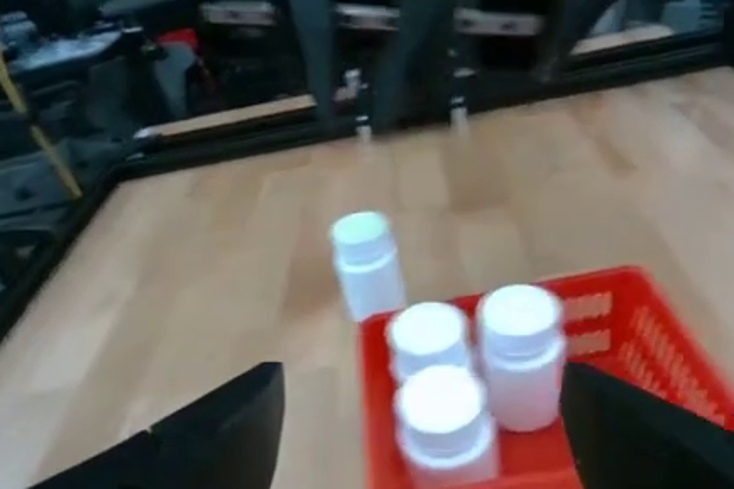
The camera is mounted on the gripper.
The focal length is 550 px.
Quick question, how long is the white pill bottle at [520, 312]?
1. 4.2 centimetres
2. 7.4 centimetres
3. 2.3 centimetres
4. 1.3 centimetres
2. 7.4 centimetres
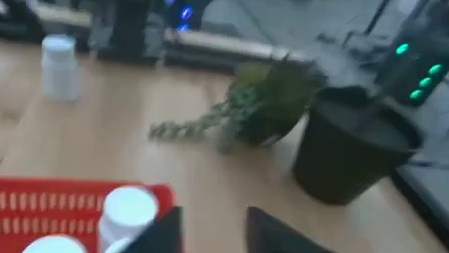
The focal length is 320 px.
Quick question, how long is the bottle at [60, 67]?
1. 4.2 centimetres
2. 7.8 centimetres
2. 7.8 centimetres
